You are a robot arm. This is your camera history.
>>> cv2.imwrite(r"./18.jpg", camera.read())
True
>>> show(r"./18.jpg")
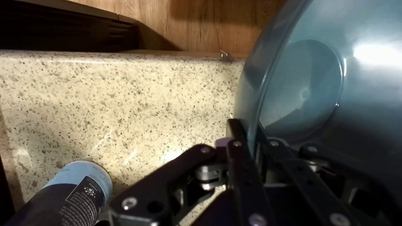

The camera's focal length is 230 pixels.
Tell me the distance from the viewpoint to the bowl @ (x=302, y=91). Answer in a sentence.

It's 219 mm away.

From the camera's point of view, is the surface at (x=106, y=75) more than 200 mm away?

Yes

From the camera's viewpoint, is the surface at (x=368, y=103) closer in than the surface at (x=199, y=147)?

No

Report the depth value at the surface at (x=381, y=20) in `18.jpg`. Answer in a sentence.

It's about 192 mm away.

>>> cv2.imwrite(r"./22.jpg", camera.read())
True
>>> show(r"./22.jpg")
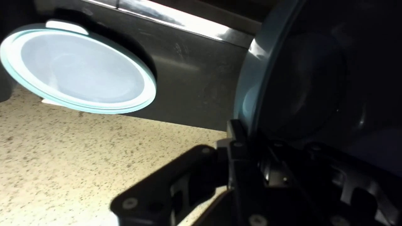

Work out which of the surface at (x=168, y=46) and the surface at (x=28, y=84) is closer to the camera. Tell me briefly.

Looks like the surface at (x=168, y=46).

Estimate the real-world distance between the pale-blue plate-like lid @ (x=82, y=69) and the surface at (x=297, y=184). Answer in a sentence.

It's about 374 mm.

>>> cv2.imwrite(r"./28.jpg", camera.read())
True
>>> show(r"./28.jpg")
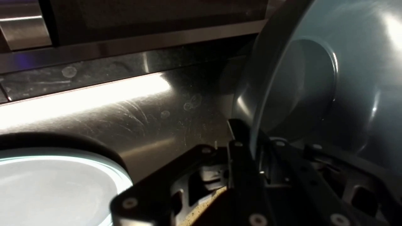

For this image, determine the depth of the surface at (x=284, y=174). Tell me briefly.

Close to 106 mm.

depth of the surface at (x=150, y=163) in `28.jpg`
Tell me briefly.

Approximately 320 mm.

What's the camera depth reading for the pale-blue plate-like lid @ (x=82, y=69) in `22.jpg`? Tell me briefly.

Estimated at 368 mm.

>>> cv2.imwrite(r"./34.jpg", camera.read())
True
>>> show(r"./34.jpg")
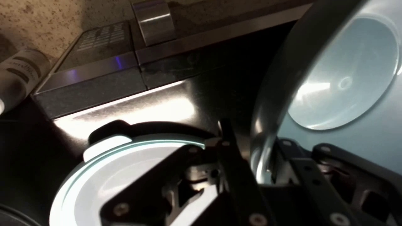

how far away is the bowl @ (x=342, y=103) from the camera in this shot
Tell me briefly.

209 mm.

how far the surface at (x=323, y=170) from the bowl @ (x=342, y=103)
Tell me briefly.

roughly 118 mm

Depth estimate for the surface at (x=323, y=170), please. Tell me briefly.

Around 118 mm.

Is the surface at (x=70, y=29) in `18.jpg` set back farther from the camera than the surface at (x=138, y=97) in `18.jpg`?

Yes

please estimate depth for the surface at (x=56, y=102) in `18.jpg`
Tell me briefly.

Looks like 335 mm.

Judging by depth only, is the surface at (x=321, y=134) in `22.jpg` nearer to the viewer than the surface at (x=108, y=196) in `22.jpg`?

Yes

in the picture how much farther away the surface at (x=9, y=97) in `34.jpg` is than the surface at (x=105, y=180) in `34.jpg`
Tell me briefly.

Looks like 51 mm.

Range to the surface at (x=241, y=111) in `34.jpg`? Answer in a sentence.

The depth is 257 mm.

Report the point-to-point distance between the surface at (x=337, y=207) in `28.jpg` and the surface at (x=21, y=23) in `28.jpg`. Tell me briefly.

Around 240 mm.

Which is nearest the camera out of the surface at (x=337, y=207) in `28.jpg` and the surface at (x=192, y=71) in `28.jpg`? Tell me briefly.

Should be the surface at (x=337, y=207) in `28.jpg`.

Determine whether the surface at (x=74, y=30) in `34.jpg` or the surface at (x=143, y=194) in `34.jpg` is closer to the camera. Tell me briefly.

the surface at (x=143, y=194) in `34.jpg`

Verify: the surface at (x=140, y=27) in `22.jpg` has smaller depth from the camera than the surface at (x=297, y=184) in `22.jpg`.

No

